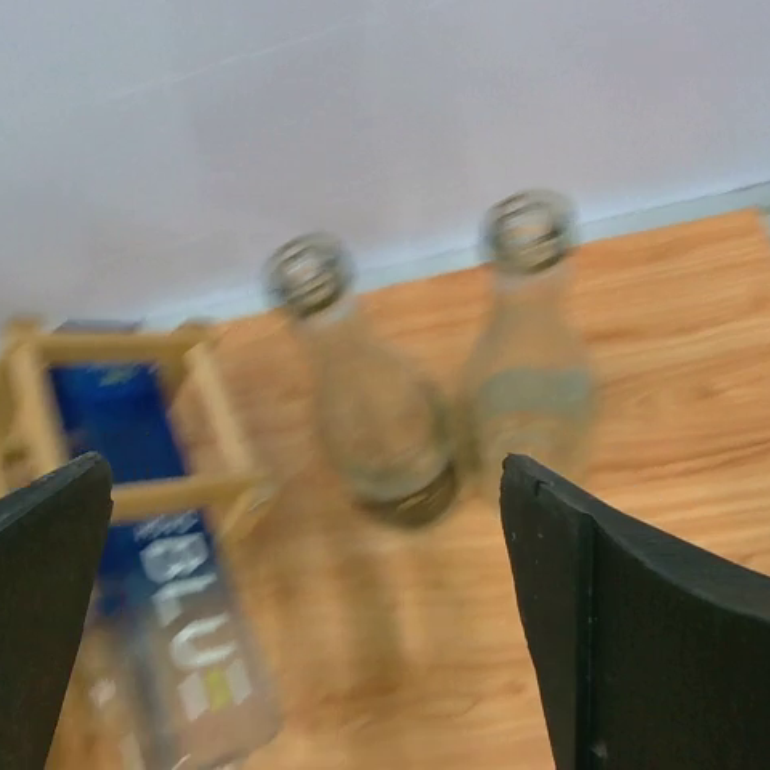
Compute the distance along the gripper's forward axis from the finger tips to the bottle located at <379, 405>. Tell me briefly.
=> Still 13.7 centimeters.
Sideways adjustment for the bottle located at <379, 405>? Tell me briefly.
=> Just about 3.0 centimeters to the right.
